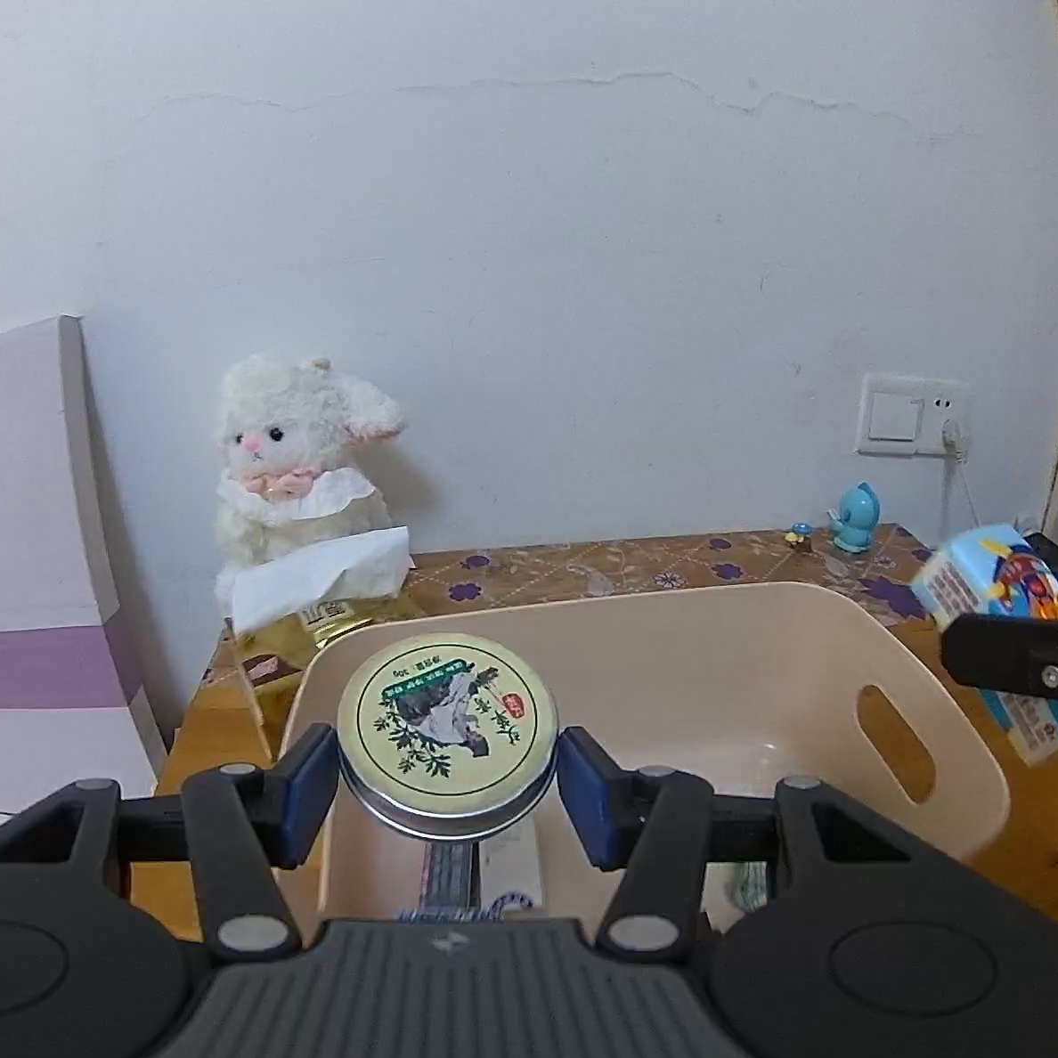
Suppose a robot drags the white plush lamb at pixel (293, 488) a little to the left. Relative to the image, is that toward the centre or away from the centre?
Away from the centre
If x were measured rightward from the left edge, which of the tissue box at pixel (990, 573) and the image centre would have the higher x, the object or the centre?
The object
